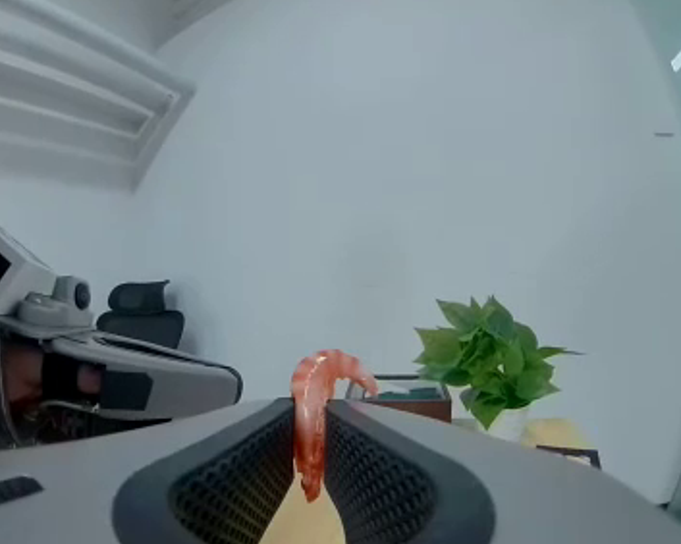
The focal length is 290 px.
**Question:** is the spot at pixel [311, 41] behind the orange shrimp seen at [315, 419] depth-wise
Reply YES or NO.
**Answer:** YES

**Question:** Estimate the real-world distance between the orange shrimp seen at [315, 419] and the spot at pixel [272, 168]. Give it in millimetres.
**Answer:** 1074 mm

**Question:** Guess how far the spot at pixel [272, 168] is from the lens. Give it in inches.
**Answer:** 41.3 in

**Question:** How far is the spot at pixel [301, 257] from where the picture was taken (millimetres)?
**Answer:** 1025 mm

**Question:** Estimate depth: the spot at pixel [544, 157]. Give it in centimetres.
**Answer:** 74.1 cm

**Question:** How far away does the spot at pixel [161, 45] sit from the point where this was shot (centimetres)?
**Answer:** 130.3 cm

